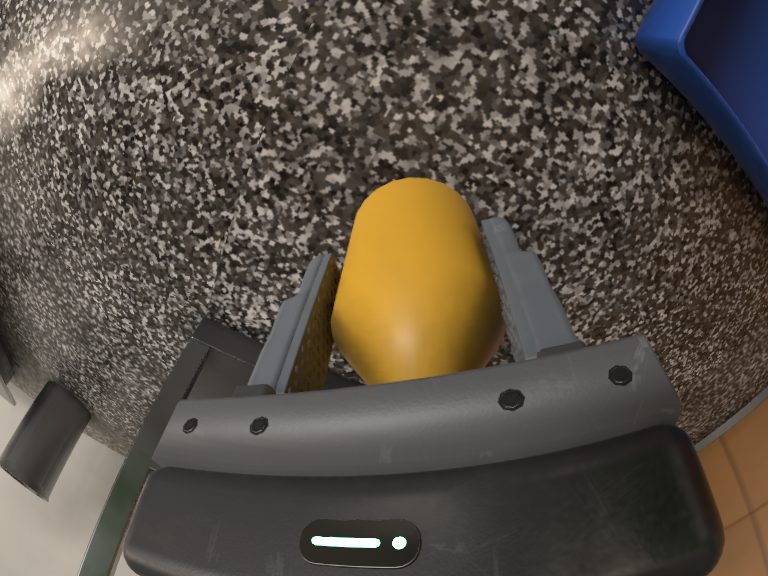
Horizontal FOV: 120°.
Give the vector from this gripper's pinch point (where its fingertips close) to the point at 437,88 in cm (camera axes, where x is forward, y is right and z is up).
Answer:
(3.7, 2.0, 10.2)

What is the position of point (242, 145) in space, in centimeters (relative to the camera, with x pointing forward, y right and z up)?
(21.7, -9.3, 9.4)

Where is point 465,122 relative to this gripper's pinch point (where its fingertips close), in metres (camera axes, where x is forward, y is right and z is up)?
(0.048, 0.038, 0.086)

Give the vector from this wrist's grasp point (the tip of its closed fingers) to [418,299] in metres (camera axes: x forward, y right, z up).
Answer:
(-0.046, -0.001, -0.017)

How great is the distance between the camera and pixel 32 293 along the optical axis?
0.322m

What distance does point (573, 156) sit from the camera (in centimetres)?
20.5

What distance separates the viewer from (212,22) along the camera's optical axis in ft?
0.549

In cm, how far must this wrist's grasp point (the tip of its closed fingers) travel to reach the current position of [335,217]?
10.8

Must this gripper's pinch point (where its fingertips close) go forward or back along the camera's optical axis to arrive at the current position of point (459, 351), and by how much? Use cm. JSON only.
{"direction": "back", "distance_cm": 4.9}

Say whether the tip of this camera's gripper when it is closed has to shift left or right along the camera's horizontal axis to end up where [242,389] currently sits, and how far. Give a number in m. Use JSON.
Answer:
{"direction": "left", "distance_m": 0.050}

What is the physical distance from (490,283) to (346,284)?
4.7cm

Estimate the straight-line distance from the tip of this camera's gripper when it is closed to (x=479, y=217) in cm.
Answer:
10.5

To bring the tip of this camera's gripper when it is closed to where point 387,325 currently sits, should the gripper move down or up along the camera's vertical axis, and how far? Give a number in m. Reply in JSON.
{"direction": "down", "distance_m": 0.024}

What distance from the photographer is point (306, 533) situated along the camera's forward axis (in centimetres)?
4.7

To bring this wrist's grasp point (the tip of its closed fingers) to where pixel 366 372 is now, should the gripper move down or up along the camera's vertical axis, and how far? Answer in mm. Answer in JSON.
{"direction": "down", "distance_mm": 40}

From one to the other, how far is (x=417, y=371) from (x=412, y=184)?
0.093 metres

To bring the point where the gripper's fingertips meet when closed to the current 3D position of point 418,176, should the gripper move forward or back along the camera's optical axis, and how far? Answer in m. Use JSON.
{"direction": "forward", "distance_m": 0.071}

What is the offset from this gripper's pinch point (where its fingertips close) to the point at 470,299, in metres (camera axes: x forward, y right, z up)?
(-0.043, 0.016, -0.017)

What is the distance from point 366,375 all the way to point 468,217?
81 millimetres

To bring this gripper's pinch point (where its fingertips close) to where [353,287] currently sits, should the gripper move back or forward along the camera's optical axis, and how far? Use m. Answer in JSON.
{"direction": "back", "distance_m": 0.036}
